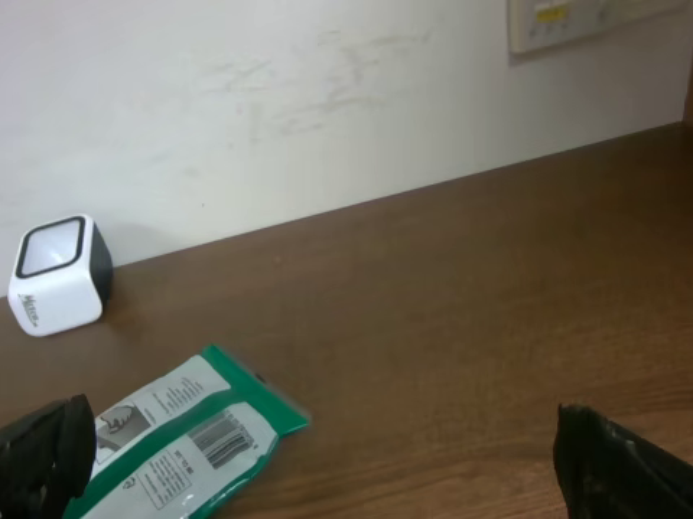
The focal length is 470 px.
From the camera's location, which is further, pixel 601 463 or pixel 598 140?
pixel 598 140

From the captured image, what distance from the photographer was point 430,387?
335 millimetres

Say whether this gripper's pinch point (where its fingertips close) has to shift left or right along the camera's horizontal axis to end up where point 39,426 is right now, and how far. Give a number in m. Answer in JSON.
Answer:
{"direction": "left", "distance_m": 0.046}

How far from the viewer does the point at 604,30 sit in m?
0.597

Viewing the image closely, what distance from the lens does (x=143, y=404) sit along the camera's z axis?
34.1 cm

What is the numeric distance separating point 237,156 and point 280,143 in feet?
0.187

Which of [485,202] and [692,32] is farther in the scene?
[692,32]

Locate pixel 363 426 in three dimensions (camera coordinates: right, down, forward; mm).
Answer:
(11, 112, 316)

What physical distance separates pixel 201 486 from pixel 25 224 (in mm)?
474

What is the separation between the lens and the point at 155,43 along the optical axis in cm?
50.8

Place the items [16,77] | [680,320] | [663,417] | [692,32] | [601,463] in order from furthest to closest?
[692,32] → [16,77] → [680,320] → [663,417] → [601,463]

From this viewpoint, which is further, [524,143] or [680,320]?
[524,143]

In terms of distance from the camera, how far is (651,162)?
0.579 m

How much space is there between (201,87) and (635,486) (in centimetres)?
56.3

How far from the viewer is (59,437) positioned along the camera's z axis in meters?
0.082

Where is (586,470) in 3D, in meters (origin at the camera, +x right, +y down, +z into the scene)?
(0.043, 0.038, 0.086)

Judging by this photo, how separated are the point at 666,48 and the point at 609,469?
0.719 meters

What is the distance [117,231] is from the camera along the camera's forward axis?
59.7cm

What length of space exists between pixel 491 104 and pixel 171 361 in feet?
1.614

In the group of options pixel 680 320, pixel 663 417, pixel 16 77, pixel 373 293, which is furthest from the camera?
pixel 16 77

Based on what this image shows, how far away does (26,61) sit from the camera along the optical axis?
1.610 feet

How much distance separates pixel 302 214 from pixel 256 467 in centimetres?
39.5

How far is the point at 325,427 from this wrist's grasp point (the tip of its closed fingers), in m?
0.239

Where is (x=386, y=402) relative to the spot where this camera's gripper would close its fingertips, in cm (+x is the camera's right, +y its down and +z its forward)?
(3.4, 6.6, 23.5)

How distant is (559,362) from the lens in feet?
1.098

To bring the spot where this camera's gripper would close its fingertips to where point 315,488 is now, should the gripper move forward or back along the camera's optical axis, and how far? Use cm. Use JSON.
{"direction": "forward", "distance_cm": 18.6}

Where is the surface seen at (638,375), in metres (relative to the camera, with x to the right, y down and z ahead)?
(0.187, 0.074, 0.312)
